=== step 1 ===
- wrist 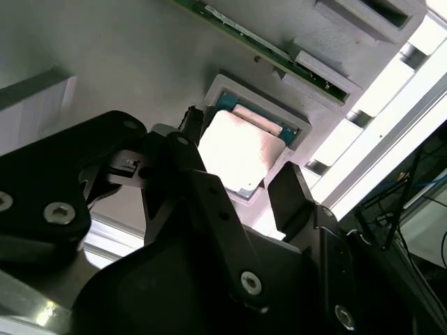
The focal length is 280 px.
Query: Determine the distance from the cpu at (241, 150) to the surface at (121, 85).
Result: 7.6 cm
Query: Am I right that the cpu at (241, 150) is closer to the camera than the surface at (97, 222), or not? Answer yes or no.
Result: yes
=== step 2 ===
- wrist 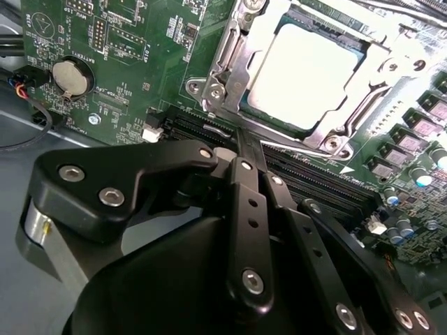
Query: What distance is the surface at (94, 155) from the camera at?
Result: 8.4 cm
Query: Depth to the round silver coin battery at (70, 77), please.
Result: 15.3 cm
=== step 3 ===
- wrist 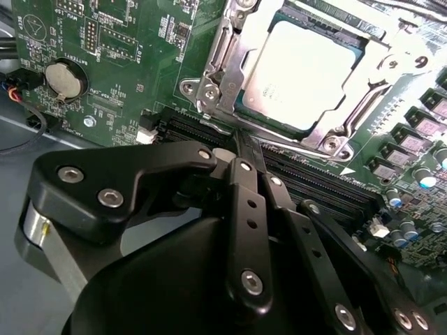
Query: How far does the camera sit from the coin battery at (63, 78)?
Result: 15.1 cm
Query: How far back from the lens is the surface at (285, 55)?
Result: 12.3 cm
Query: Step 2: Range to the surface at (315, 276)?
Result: 7.6 cm
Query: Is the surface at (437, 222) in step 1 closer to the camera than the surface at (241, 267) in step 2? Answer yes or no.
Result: no
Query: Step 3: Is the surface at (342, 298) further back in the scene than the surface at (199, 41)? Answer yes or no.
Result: no
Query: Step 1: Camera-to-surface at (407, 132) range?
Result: 16.6 cm
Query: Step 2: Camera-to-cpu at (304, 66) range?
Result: 12.9 cm
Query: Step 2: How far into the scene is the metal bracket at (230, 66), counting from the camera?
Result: 13.7 cm
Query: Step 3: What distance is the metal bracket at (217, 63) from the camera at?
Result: 13.2 cm
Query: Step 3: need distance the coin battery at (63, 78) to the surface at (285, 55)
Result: 11.9 cm
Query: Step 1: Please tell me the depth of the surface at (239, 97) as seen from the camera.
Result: 14.2 cm
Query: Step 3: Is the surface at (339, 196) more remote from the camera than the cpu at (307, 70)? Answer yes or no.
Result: yes
